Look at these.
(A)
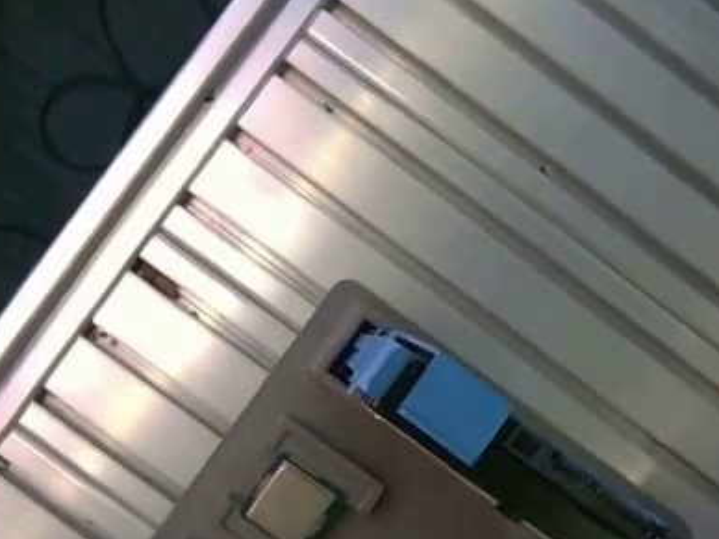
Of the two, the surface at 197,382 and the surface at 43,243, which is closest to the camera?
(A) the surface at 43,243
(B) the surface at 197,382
(B)
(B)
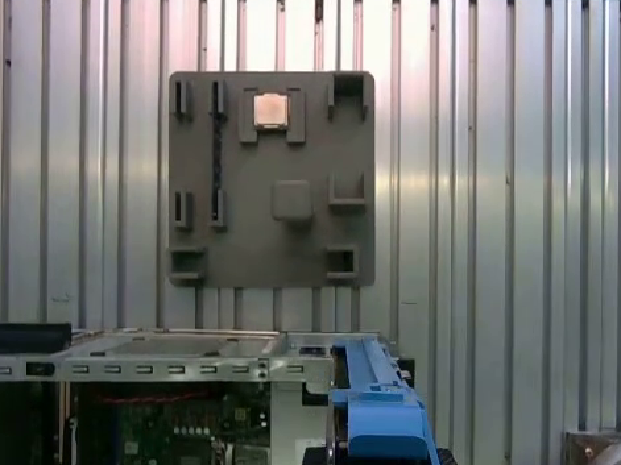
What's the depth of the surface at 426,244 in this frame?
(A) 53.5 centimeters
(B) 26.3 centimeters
(A)
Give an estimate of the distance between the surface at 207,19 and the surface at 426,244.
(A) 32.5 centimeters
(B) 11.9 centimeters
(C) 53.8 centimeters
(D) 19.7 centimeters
(A)
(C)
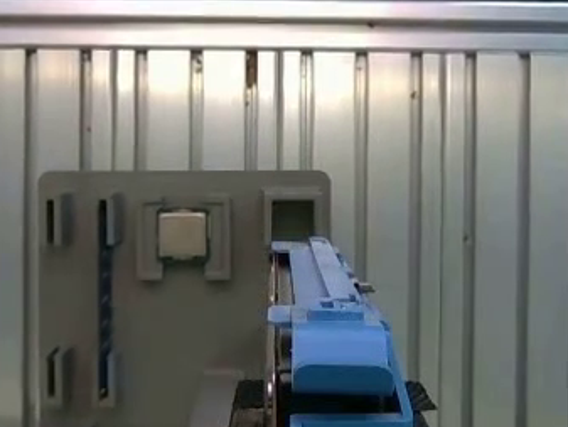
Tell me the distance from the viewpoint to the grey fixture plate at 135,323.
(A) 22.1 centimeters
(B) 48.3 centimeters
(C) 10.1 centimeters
(B)
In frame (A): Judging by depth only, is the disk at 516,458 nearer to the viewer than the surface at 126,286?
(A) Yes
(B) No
(A)
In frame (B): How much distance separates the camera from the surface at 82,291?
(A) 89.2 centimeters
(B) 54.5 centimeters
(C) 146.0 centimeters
(B)
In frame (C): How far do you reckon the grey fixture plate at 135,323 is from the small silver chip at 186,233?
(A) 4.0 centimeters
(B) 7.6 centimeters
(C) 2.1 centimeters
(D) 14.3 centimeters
(B)
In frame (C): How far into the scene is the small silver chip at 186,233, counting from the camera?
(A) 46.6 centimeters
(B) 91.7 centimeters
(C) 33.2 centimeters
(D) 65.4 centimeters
(A)
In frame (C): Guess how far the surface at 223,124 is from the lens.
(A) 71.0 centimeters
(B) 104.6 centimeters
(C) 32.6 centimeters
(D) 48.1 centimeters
(D)
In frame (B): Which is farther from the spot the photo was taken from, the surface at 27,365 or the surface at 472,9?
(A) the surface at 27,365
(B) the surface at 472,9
(B)
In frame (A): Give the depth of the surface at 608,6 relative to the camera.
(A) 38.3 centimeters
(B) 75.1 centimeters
(A)
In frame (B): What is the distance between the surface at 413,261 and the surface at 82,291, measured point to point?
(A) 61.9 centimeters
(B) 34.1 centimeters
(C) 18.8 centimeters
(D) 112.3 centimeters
(B)
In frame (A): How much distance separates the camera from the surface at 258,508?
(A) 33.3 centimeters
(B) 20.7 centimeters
(A)
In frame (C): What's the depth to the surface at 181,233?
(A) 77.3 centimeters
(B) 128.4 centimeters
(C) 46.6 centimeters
(C)
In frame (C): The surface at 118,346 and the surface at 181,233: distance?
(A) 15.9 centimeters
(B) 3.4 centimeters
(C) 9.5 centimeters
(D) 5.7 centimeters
(C)
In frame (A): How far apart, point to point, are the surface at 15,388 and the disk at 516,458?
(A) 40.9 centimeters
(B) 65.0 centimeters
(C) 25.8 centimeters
(C)
